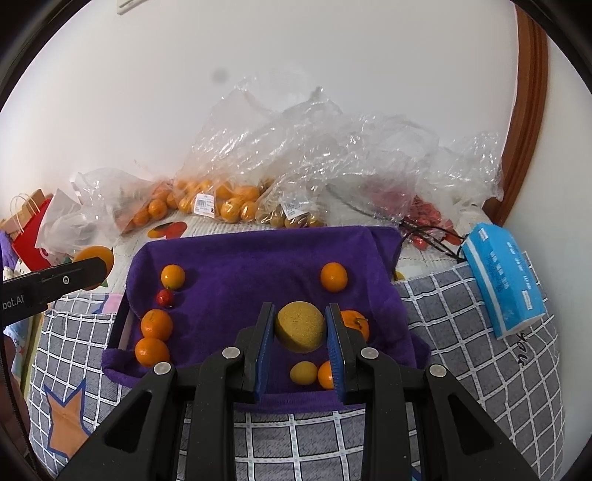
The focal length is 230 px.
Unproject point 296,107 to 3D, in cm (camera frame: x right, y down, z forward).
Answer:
(-0.6, -24.3, 33.0)

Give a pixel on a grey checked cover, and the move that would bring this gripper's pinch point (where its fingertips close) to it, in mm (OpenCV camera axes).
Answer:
[463, 370], offset (183, 98, 54)

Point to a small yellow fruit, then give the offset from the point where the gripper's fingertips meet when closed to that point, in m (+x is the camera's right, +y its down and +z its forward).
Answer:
[304, 372], offset (0.002, 0.074, 0.060)

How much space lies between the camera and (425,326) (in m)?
0.23

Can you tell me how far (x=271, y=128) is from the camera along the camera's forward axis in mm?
327

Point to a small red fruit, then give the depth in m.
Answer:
[164,296], 0.246 m

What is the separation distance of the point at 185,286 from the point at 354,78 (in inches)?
16.59

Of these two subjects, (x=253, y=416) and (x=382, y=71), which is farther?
(x=382, y=71)

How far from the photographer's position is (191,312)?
253mm

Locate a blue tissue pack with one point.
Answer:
(503, 281)

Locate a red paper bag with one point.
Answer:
[31,236]

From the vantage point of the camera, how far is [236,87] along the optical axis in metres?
0.24

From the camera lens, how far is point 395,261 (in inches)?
11.94

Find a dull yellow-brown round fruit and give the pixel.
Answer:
(300,326)

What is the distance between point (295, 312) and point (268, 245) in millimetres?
205

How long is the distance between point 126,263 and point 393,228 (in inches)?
17.43

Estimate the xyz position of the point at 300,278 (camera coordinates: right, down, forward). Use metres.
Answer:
(0.000, 0.033, 0.283)

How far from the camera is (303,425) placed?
171 millimetres

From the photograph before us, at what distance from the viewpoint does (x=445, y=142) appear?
35.6 cm

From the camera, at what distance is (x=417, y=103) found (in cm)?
31.3

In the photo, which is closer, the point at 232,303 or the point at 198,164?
the point at 232,303

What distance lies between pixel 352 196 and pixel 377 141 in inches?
5.01

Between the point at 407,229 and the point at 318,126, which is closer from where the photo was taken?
the point at 318,126
